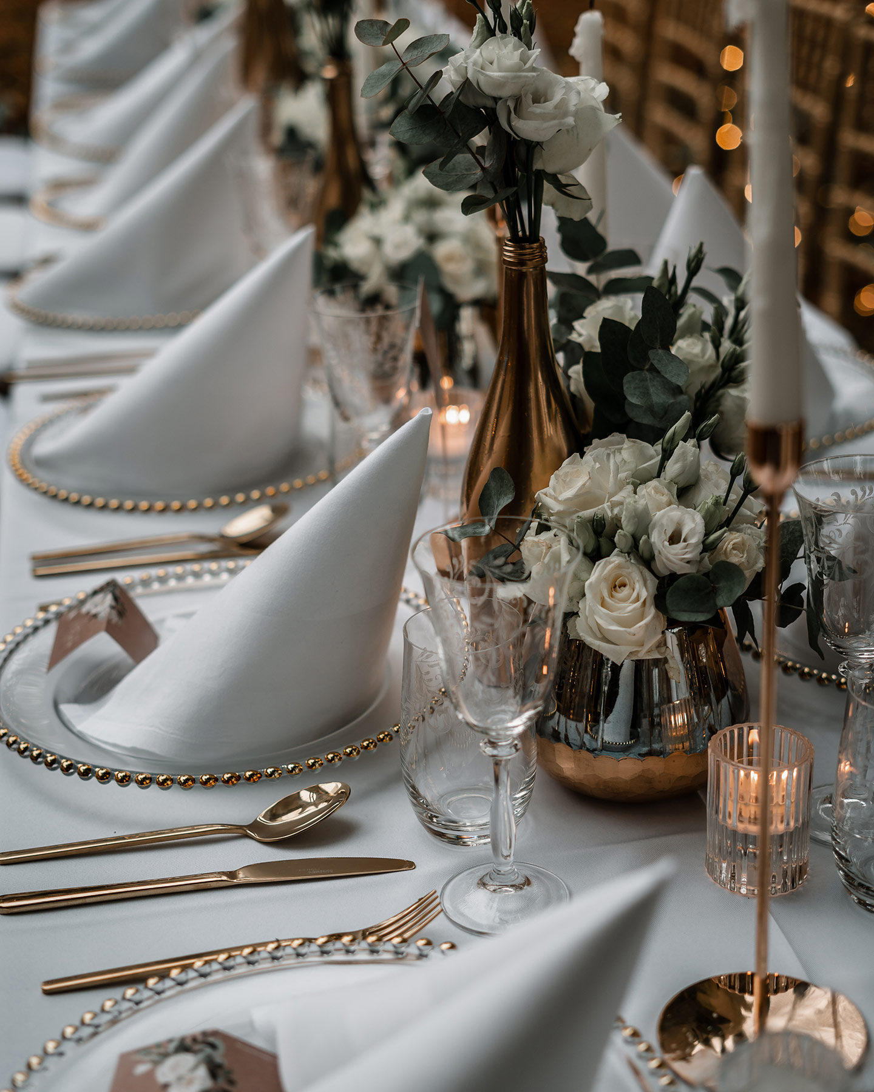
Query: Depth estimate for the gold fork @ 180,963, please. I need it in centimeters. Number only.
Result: 79.0
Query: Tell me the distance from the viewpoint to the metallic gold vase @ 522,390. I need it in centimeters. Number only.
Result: 95.5
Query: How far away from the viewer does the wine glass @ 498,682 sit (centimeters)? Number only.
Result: 78.9
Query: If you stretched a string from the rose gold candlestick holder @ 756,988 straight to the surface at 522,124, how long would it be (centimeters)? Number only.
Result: 43.4
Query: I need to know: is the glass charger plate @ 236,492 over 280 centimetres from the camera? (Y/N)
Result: N.
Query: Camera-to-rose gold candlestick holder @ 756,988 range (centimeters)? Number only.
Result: 73.5
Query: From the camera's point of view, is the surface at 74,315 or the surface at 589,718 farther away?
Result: surface at 74,315
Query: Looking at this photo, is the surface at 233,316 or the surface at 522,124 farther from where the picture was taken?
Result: surface at 233,316
